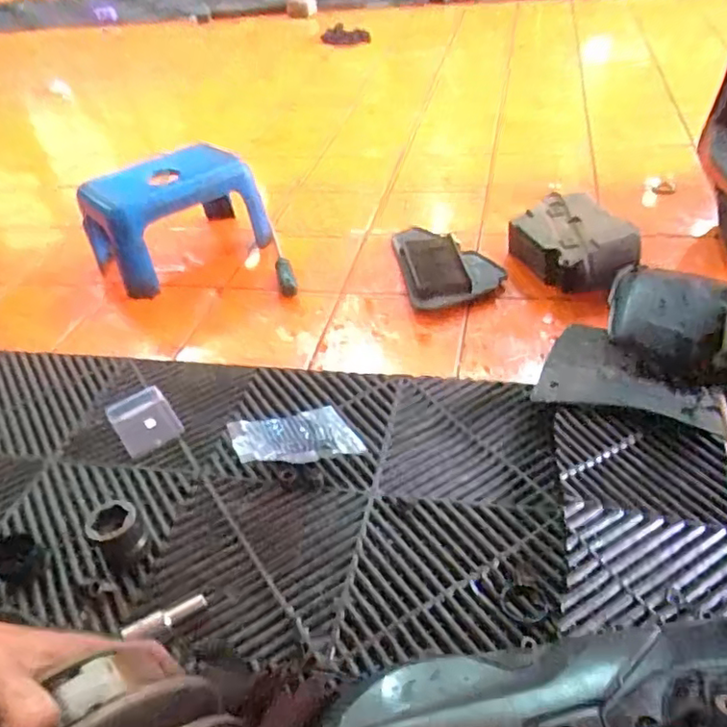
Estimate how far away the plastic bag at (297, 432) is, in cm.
70.0
